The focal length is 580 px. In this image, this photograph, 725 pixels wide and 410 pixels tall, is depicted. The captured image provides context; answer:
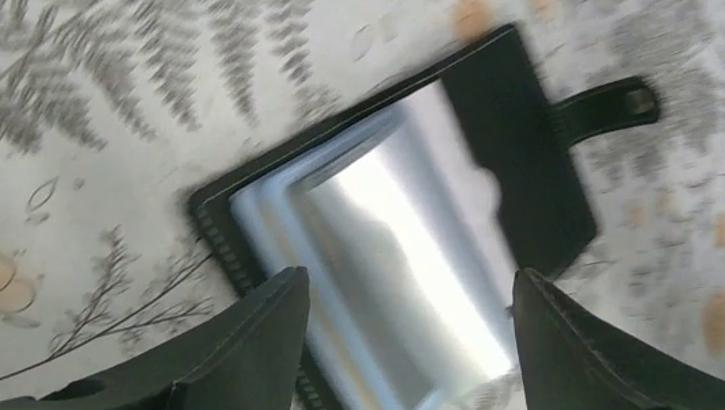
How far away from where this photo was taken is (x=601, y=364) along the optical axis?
83 millimetres

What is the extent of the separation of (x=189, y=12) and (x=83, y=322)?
0.090 metres

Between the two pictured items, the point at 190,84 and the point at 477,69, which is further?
the point at 477,69

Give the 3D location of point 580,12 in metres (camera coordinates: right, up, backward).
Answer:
(0.104, 0.092, -0.269)

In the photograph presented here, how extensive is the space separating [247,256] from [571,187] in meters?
0.149

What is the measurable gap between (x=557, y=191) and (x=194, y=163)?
0.493 ft

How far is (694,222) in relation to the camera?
1.036 ft

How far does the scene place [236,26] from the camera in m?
0.180

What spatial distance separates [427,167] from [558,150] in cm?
7.8

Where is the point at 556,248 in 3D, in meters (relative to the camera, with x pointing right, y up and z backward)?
(0.083, -0.019, -0.242)

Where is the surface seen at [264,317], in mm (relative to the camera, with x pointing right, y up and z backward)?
(-18, -21, -112)

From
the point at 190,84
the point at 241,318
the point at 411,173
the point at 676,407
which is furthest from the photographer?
the point at 411,173

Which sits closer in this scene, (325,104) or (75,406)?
(75,406)

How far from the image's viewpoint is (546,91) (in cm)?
24.5

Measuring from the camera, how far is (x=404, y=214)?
19.0cm

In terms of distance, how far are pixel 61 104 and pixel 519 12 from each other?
18.0 cm

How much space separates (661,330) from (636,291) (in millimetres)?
32

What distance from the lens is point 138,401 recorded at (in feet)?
0.229

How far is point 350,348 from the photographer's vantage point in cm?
18.2

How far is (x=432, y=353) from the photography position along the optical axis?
19.3 centimetres

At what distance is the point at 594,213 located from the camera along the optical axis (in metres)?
0.259

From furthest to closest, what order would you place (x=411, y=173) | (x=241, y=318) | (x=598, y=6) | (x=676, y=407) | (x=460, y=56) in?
(x=598, y=6)
(x=460, y=56)
(x=411, y=173)
(x=241, y=318)
(x=676, y=407)

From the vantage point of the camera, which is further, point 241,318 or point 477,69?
point 477,69
